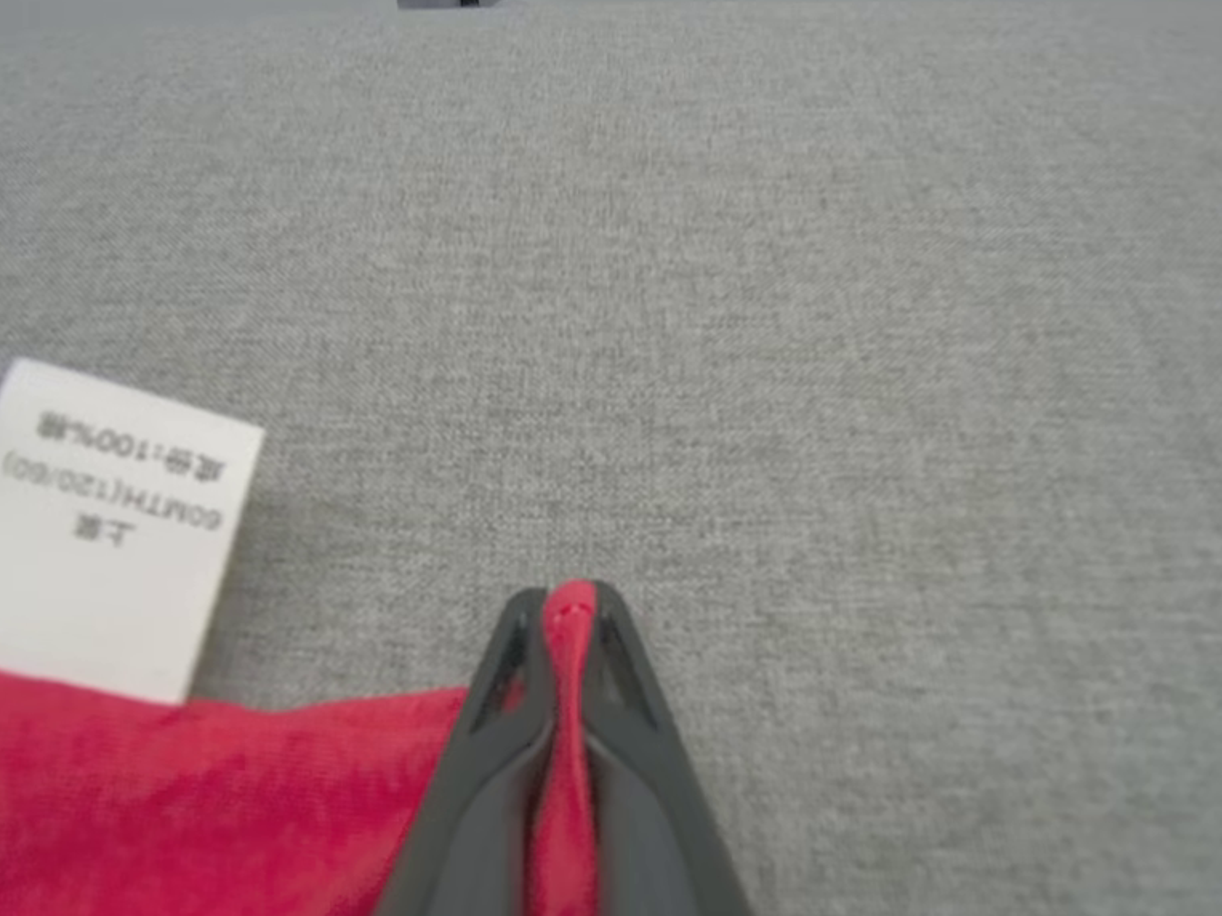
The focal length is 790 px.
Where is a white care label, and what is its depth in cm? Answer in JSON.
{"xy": [114, 470], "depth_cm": 8.2}
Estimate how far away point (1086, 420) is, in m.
0.113
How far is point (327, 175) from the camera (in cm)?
15.2
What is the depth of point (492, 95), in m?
0.169
